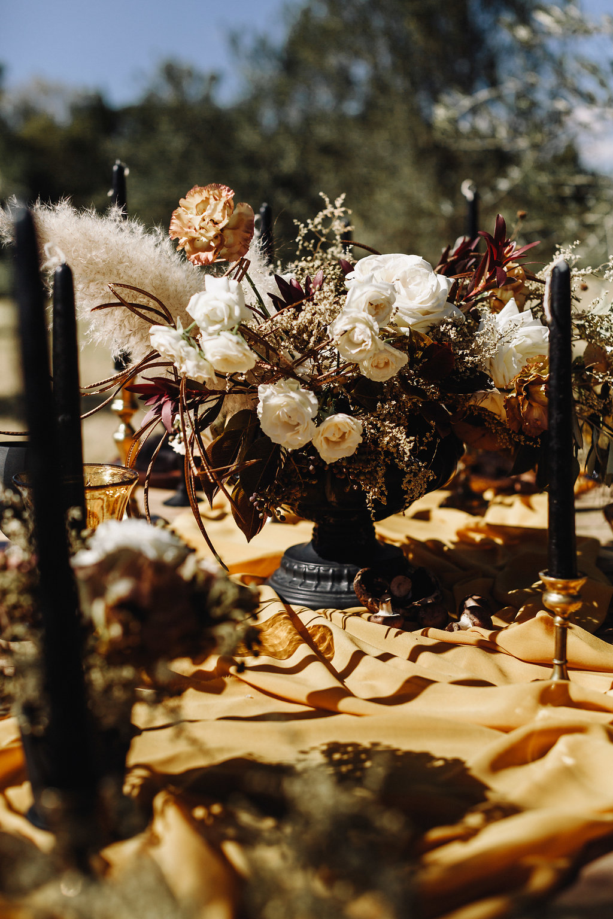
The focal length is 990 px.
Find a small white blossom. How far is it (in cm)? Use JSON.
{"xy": [131, 543], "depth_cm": 54.0}
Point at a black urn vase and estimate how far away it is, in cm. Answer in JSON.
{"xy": [349, 535], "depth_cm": 92.7}
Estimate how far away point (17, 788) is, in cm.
60.7
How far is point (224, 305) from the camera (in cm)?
72.6
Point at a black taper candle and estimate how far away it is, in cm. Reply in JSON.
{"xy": [51, 544], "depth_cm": 52.3}
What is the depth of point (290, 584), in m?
0.927
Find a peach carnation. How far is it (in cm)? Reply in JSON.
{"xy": [212, 225], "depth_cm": 80.5}
